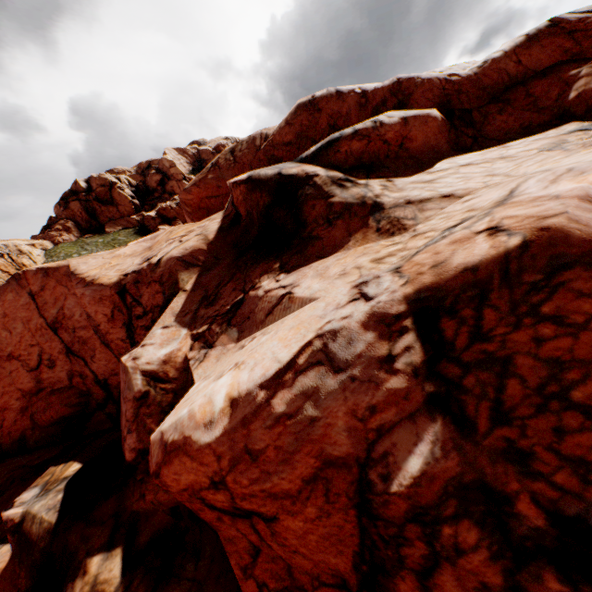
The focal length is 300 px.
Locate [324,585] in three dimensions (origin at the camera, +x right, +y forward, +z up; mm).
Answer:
(567, 5949, -5810)

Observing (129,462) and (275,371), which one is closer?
(275,371)

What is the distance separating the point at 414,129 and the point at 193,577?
18563 mm

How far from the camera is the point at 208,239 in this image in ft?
51.9

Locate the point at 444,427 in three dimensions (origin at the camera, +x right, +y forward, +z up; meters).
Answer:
(2.45, 4.89, -2.18)

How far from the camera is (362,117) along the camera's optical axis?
16.9 meters

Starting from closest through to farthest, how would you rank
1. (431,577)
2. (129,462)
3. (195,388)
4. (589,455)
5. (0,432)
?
(589,455) → (431,577) → (195,388) → (129,462) → (0,432)

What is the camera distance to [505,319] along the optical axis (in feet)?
16.2

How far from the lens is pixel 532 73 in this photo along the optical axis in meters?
14.8

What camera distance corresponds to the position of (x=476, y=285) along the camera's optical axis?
5.43 m

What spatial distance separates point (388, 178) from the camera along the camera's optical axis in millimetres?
12617

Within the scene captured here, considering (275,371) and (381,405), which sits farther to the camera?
(275,371)

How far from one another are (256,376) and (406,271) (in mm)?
4283

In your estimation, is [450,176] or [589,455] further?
[450,176]

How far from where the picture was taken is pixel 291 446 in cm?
555

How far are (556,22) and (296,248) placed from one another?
689 inches

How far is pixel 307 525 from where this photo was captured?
18.7 ft

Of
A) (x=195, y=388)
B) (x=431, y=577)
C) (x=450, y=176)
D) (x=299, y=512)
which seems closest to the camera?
(x=431, y=577)

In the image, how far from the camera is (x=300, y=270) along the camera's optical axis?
10914mm

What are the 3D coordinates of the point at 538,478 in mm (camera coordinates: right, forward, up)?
(3477, 4238, -2616)

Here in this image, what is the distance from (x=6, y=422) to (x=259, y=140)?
25723 millimetres

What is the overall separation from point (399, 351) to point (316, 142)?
633 inches

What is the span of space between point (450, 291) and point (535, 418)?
238 cm
